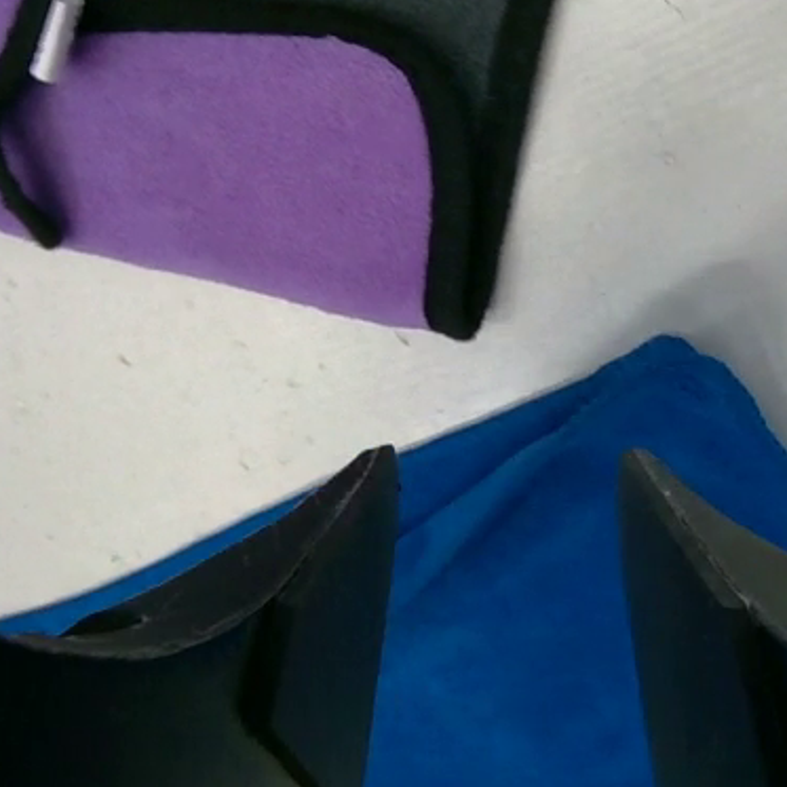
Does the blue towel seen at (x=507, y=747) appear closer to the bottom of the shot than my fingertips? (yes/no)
yes
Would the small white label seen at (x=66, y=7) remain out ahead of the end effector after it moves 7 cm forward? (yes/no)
yes
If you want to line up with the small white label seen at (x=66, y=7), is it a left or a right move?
left
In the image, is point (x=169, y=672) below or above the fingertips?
below
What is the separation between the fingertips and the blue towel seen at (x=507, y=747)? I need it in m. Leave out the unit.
0.166
